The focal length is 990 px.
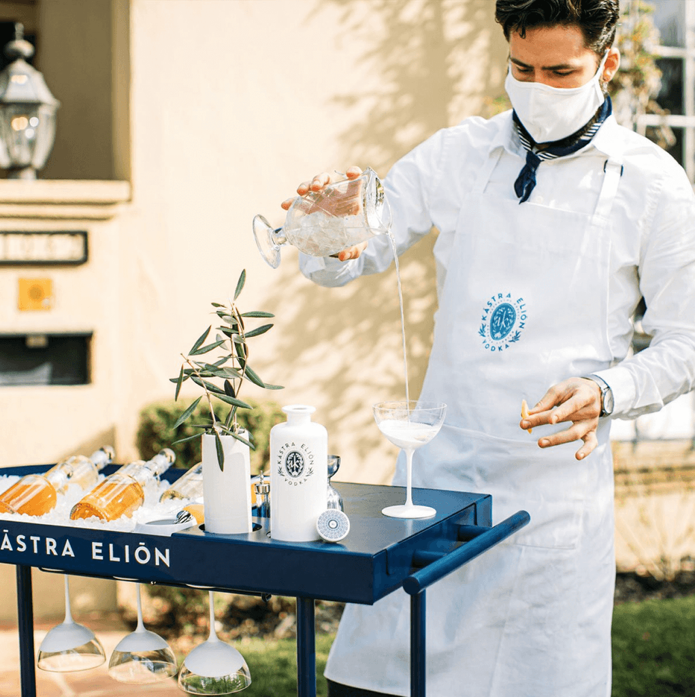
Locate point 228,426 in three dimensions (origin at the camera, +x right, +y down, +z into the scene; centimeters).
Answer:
(-20, 13, 166)

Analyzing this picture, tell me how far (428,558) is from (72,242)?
2.95m

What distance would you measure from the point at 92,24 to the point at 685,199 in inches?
148

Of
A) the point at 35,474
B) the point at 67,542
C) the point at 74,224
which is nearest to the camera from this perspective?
the point at 67,542

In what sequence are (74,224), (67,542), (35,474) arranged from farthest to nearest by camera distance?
(74,224)
(35,474)
(67,542)

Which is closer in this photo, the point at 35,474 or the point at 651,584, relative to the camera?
the point at 35,474

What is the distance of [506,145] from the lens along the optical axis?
2.26m

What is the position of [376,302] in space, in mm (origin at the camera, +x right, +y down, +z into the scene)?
(134, -211, 4547)

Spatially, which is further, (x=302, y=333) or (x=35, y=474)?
(x=302, y=333)

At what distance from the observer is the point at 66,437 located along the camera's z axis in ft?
13.6

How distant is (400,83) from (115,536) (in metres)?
3.34

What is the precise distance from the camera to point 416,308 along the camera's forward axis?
15.1 ft

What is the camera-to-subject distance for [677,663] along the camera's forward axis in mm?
3877

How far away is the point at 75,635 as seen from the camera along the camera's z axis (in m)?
1.85

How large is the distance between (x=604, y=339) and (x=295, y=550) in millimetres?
966

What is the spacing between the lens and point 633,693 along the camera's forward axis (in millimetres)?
3627

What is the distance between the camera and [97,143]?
15.9ft

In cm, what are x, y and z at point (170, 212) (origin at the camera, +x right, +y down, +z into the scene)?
(-76, -58, 425)

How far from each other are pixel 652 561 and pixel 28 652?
356cm

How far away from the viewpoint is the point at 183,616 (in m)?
4.13

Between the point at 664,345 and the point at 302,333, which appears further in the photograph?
the point at 302,333

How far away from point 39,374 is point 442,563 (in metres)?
2.99

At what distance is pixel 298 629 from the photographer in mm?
1613
